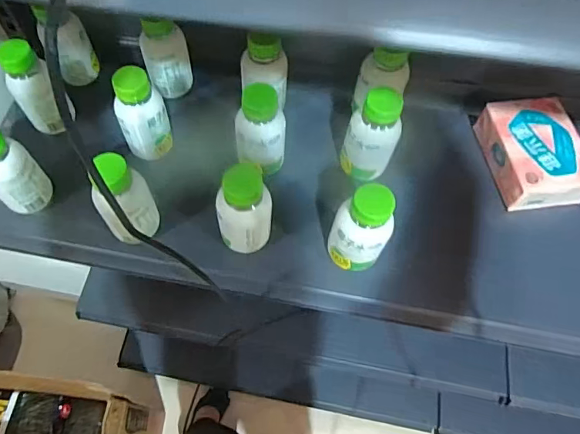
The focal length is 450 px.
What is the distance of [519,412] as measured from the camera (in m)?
1.049

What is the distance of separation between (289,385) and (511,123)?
0.894 meters

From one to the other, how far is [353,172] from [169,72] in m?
0.276

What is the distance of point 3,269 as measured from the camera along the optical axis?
4.080 ft

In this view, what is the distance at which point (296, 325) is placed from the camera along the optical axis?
1.199 meters

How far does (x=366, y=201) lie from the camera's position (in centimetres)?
43.5

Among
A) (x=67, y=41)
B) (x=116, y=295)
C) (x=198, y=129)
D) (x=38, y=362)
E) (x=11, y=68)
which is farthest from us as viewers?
(x=38, y=362)

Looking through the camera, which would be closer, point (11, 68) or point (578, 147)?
point (11, 68)

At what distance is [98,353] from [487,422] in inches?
46.96

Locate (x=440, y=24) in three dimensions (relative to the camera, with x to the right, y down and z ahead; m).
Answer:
(0.061, -0.079, 0.190)

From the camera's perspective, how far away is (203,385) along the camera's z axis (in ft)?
4.073

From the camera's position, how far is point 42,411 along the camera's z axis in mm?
1002

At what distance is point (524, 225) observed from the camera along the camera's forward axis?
0.693 meters

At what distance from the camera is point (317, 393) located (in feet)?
3.958

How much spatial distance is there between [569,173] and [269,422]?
1518mm

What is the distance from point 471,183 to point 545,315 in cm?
22.8

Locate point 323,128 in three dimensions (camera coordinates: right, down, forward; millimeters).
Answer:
(44, -121, 625)

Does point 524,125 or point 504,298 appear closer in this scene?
point 524,125

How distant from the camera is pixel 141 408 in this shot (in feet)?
3.365

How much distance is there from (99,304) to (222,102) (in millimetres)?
519

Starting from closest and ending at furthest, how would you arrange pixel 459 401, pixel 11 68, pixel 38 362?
pixel 11 68 → pixel 459 401 → pixel 38 362

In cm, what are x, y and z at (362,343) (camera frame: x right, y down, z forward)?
(18.5, 32.8, 117.7)

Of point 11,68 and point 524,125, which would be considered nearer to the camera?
point 11,68
